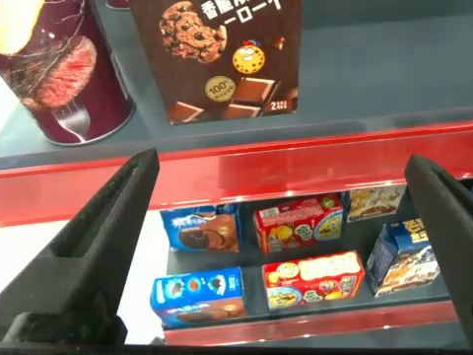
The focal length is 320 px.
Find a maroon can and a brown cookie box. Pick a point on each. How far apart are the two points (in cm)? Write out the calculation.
Maroon can: at (53, 68), depth ≈ 17.8 cm
Brown cookie box: at (222, 54), depth ≈ 18.0 cm
Difference in the image plane ≈ 9.4 cm
Depth difference = 18.0 − 17.8 = 0.2 cm
Total distance = √(difference in the image plane² + depth difference²) = √(9.4² + 0.2²) = 9.4 cm
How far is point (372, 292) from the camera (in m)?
0.508
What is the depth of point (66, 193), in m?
0.210
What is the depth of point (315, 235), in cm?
55.6
